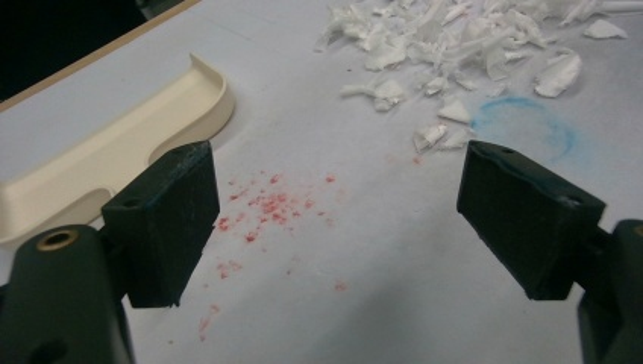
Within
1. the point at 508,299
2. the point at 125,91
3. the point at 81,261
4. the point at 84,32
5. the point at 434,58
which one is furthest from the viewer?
the point at 84,32

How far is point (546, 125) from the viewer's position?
163 mm

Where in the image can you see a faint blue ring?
[531, 126]

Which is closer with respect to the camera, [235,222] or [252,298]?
[252,298]

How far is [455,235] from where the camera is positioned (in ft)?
0.461

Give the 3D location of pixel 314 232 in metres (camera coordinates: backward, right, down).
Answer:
(-0.159, -0.003, 0.024)

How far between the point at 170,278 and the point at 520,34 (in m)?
0.233

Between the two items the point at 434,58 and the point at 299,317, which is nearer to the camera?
the point at 299,317

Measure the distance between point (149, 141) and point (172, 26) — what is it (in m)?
0.203

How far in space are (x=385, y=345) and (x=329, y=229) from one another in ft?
0.183

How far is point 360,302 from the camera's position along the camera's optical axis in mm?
133

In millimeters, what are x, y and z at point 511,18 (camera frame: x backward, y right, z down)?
(-210, 122, -105)

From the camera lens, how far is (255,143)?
0.209 meters

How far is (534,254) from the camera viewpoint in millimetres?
75

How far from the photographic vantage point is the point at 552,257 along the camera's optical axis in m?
0.070

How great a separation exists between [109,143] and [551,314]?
28.6 cm

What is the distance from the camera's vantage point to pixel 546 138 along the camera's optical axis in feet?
0.520

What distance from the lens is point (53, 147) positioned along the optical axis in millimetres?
267
